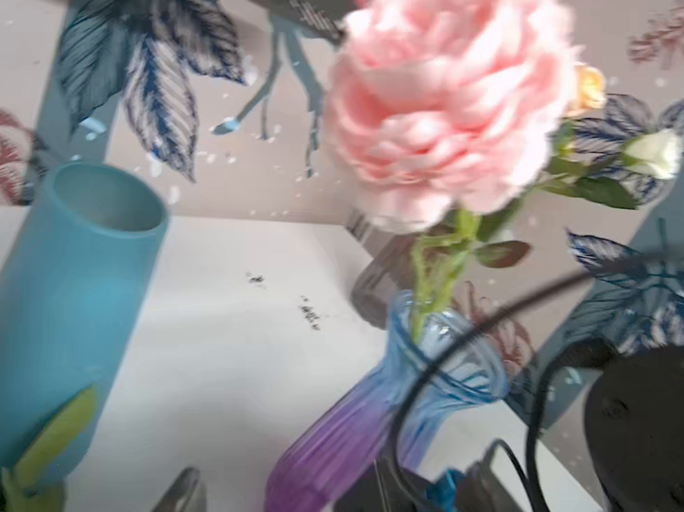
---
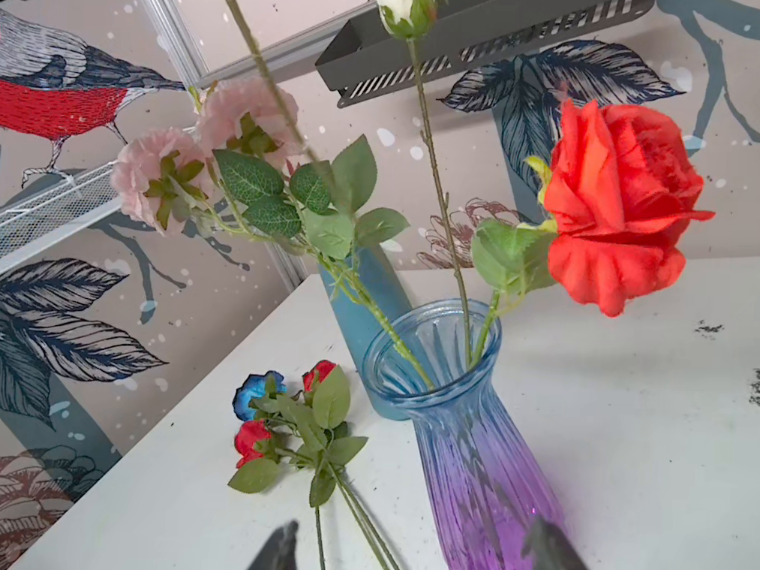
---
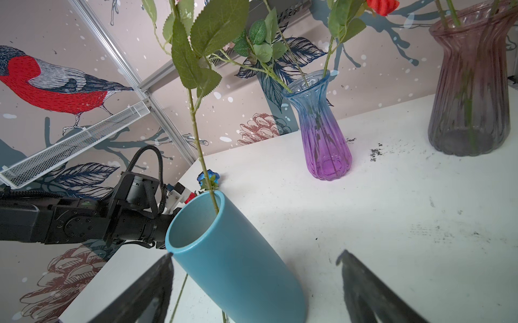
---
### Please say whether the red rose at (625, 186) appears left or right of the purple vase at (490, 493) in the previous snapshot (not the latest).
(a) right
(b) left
(a)

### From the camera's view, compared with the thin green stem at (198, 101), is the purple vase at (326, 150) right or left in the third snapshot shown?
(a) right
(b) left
(a)

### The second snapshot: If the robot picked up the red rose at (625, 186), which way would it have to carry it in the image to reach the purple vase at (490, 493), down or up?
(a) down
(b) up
(a)

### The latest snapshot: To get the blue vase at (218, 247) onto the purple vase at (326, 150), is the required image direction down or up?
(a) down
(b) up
(b)

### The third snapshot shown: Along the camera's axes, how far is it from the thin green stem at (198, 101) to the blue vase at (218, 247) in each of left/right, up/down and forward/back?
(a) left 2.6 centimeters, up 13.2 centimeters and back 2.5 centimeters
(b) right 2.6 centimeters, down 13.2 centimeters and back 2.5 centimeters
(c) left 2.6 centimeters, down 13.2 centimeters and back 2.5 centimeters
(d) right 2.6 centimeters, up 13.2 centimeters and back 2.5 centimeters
(b)

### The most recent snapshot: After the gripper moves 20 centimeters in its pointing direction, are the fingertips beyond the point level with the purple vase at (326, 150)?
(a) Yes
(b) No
(b)

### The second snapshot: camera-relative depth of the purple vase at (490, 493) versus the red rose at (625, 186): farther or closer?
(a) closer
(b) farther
(b)

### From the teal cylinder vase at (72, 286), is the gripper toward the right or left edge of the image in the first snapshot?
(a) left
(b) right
(b)

